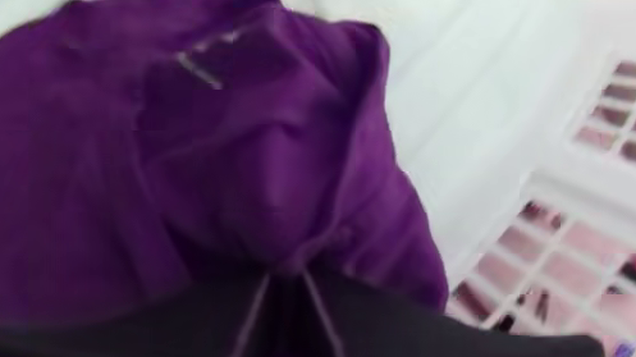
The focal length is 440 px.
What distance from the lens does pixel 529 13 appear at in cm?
24.7

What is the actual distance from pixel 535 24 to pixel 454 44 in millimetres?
65

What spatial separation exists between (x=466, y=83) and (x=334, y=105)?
0.540 feet

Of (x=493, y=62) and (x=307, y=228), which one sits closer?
(x=307, y=228)

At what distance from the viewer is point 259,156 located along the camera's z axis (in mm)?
96

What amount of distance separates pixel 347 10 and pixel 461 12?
7.1 centimetres

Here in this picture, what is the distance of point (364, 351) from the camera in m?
0.053

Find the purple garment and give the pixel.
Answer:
(86,136)

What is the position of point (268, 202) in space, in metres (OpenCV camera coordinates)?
(-0.011, 0.005, 0.093)

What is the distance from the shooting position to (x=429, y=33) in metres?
0.237

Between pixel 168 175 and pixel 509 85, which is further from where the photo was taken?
pixel 509 85

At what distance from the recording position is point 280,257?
0.306 ft

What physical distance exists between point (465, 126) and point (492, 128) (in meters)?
0.019

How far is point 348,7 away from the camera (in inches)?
8.88

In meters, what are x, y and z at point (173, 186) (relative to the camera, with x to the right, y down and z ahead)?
(-0.035, 0.002, 0.103)

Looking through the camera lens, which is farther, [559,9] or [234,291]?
[559,9]

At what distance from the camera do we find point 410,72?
23.6 centimetres

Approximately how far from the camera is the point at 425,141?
0.787 feet
